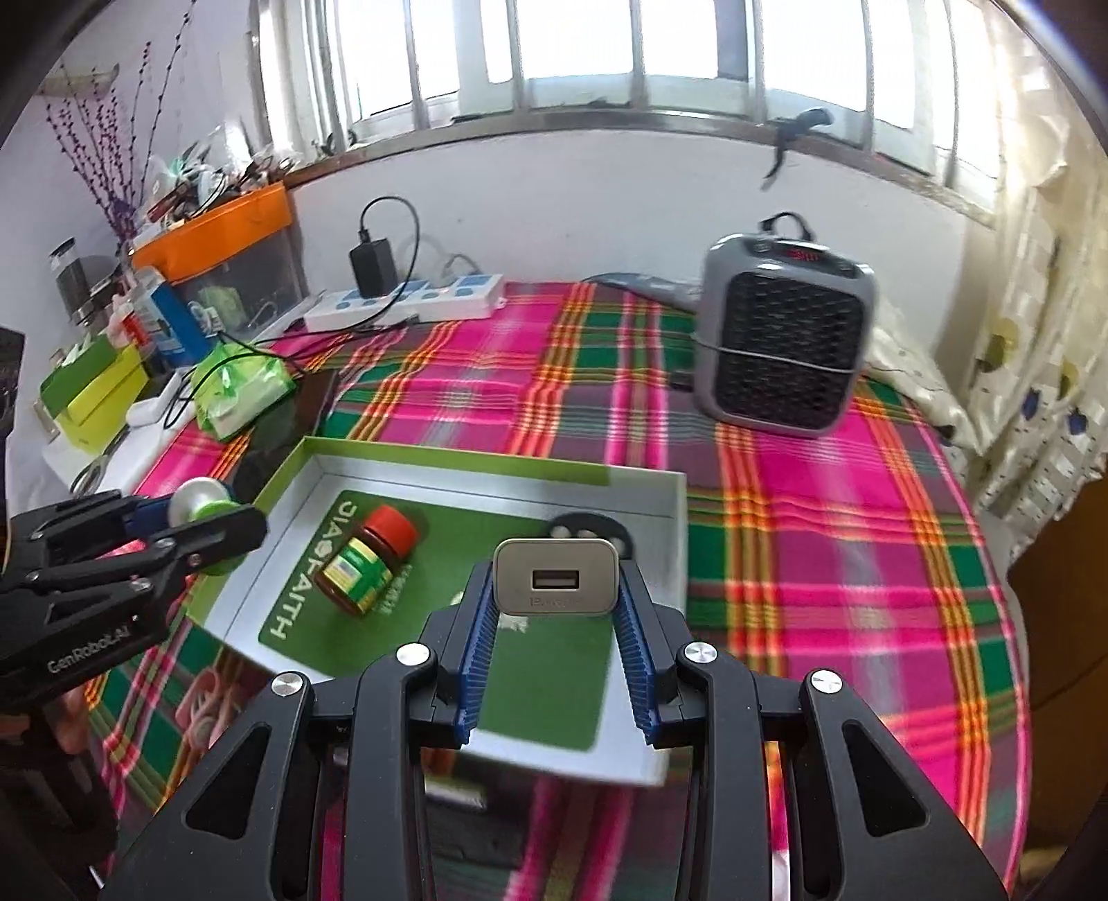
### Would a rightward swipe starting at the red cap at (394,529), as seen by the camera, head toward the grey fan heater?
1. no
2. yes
2

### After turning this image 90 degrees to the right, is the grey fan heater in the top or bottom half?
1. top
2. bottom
2

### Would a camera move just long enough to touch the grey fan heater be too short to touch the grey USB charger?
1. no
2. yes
1

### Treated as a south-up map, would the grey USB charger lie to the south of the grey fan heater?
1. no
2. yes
1

